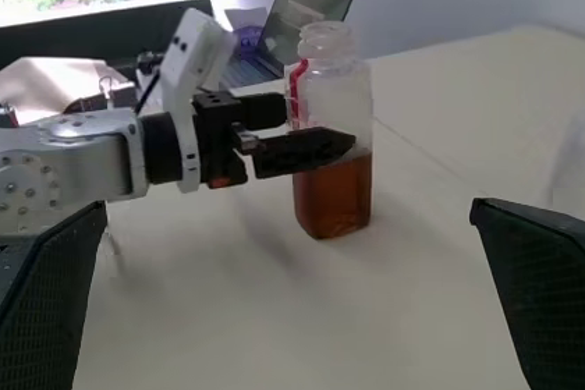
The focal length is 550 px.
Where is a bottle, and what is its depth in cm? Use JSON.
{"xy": [329, 85], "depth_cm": 34.4}
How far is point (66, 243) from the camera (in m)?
0.084
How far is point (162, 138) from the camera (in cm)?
34.4
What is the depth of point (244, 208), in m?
0.463
